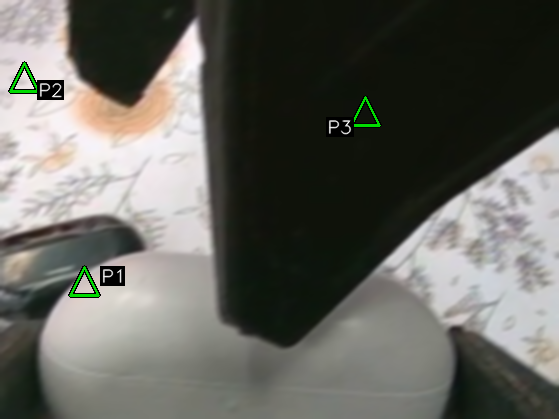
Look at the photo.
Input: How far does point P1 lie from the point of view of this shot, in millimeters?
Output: 133
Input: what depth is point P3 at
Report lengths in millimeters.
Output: 93
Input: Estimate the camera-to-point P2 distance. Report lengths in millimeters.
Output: 414
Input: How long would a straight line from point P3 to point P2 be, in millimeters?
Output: 352
